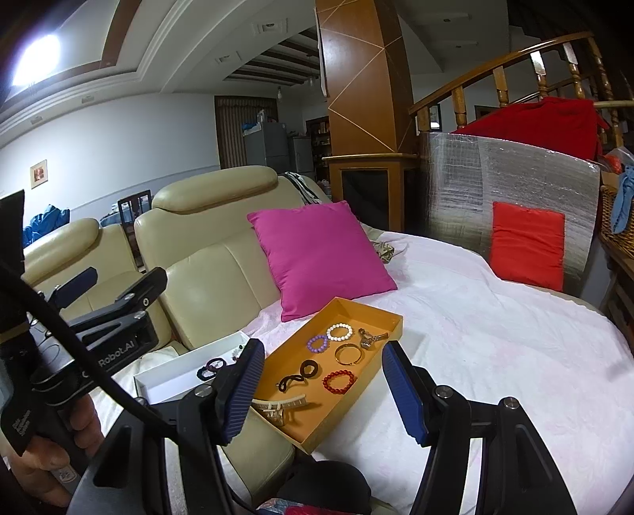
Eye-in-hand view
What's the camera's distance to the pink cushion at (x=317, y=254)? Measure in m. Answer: 0.710 m
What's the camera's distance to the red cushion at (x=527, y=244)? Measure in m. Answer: 0.776 m
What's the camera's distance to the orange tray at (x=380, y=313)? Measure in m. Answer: 0.574 m
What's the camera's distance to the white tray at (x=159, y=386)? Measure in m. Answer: 0.455 m
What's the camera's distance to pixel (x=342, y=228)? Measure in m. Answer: 0.785 m
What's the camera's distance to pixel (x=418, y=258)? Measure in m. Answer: 0.863 m
